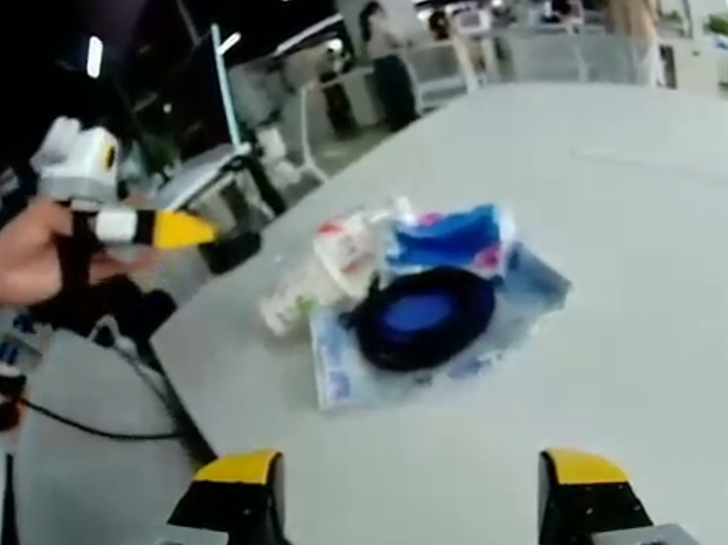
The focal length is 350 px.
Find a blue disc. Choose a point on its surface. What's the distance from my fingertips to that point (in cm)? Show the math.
Where the fingertips would meet: pixel (427, 441), depth ≈ 12.8 cm
Blue disc: pixel (413, 314), depth ≈ 29.3 cm
Ahead = object depth - fingertip depth = 29.3 - 12.8 = 16.5 cm
Right of the fingertips ≈ 0.1 cm
Down from the fingertips ≈ -4.2 cm
Straight-line distance = √(ahead² + right² + down²) = √(16.5² + 0.1² + (-4.2)²) = 17.0 cm
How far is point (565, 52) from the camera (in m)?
0.81
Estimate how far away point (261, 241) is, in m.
0.53
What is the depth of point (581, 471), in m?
0.08
